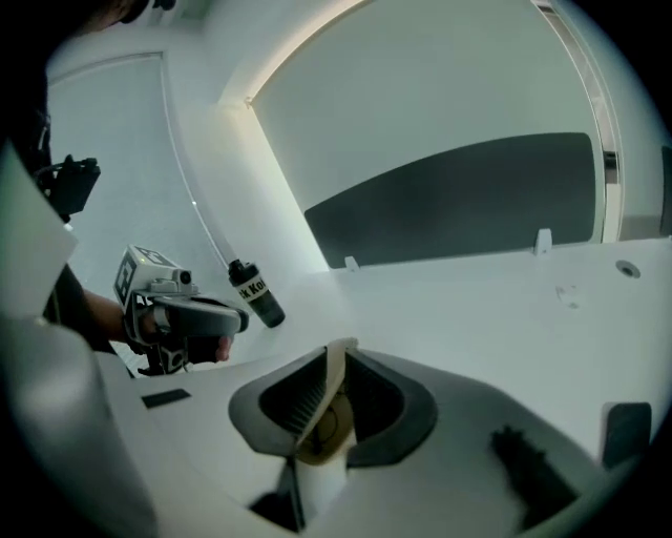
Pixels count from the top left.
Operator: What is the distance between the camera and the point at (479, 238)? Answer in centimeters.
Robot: about 29.3 cm
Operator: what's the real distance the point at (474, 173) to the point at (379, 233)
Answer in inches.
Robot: about 10.6 in
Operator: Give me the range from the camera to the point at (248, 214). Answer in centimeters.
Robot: about 61.1 cm
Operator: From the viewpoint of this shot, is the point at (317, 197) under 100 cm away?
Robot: yes
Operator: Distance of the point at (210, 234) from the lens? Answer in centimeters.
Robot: about 50.7 cm
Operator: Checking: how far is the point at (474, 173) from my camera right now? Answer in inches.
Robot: about 9.2 in
